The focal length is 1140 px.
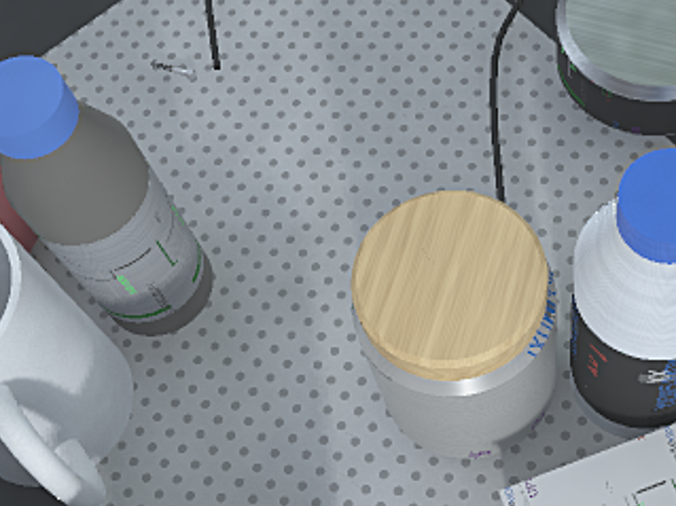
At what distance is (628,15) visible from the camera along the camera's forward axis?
0.467m

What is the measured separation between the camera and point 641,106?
1.502 feet

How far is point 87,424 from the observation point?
435 millimetres

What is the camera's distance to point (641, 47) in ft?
1.506

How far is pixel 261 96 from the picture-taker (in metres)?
0.524

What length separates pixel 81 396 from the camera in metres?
0.423

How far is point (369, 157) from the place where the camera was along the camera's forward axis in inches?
19.66
